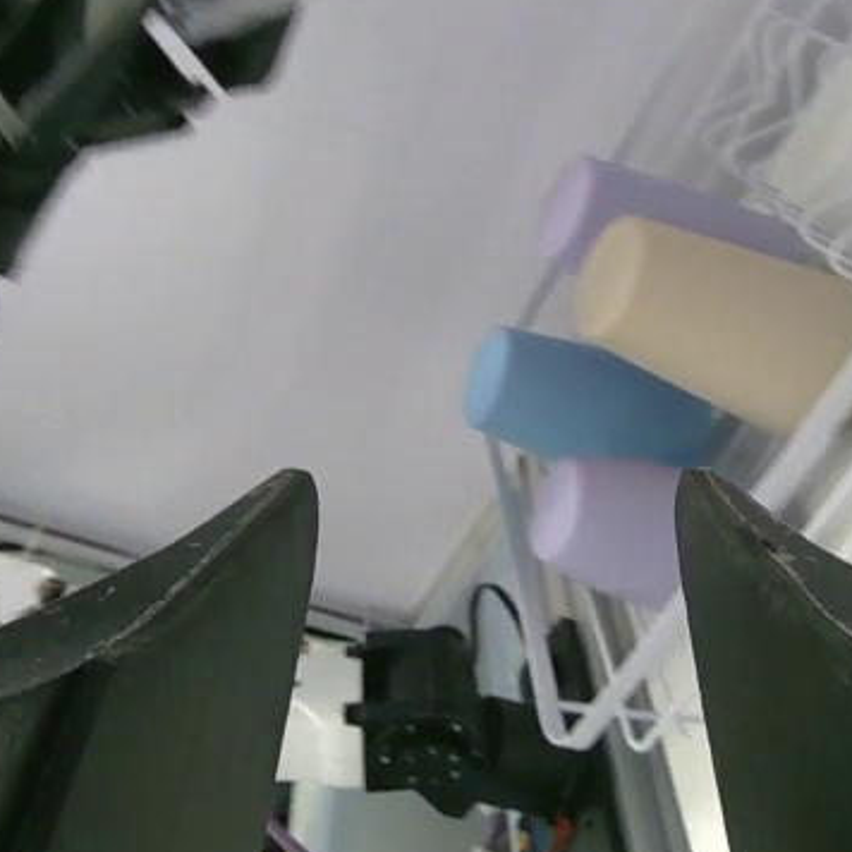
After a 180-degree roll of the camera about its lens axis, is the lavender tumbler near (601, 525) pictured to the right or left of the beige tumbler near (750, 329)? Right
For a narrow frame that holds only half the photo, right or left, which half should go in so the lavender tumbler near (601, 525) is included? Right
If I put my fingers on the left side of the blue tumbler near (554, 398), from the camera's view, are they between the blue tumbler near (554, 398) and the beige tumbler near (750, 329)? No
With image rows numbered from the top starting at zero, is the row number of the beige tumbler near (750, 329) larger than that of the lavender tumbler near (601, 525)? No
